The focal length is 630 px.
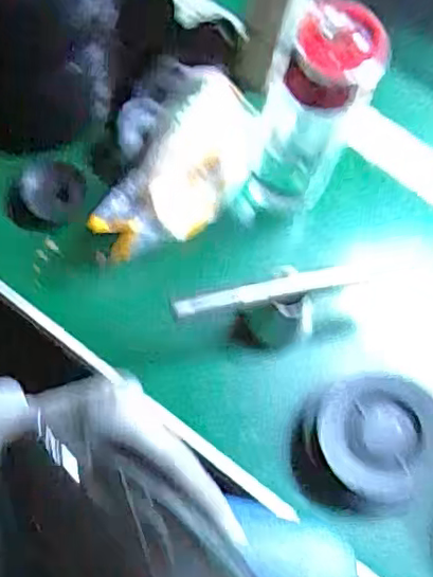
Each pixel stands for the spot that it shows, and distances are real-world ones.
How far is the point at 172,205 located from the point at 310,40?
0.16 metres

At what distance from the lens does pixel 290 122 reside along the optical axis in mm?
616

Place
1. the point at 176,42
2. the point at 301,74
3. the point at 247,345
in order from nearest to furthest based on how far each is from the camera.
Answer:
the point at 301,74 < the point at 247,345 < the point at 176,42

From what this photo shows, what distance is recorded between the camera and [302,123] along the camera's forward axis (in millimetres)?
614

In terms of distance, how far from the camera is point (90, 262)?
60.9 centimetres

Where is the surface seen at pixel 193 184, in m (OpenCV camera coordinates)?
(-0.025, -0.086, 0.616)

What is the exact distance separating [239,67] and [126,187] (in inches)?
9.53

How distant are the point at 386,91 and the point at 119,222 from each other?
389 mm

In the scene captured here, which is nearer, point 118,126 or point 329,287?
point 329,287

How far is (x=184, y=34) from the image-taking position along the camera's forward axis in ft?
2.49

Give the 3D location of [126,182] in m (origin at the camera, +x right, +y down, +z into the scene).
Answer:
(-0.082, -0.086, 0.589)

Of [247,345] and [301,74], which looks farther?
[247,345]

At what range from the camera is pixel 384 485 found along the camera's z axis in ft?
1.80

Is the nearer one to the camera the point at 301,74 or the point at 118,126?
the point at 301,74

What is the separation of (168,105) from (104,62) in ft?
0.22

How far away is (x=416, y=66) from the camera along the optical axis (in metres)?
0.80

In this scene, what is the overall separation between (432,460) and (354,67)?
30.9 cm

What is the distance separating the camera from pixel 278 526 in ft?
1.56

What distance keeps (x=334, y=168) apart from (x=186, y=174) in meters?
0.14

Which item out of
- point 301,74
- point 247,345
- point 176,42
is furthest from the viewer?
point 176,42

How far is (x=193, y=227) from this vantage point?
0.63 m

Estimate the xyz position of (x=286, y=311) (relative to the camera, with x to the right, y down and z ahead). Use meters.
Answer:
(0.056, 0.024, 0.564)

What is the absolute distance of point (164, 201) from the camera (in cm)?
60.0
